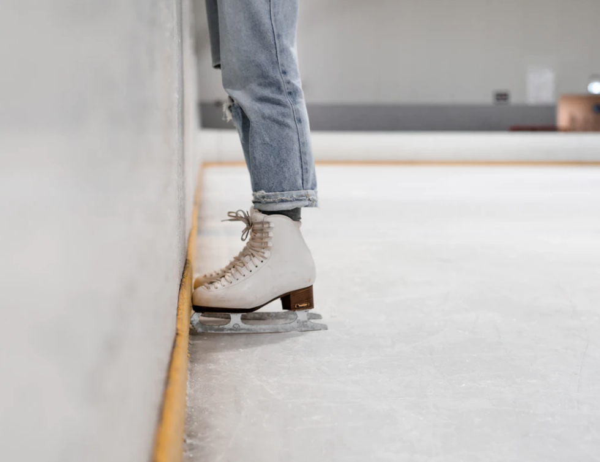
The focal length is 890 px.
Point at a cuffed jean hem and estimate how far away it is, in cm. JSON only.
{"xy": [284, 200], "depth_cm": 176.8}
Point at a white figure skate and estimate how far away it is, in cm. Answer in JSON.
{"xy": [260, 281], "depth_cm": 177.9}
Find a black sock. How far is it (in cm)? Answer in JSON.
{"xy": [285, 212], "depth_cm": 181.4}
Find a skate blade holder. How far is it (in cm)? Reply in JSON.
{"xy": [256, 323], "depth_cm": 185.6}
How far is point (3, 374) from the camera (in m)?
0.86
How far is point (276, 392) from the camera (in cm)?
148.4
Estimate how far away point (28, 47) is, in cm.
87.0
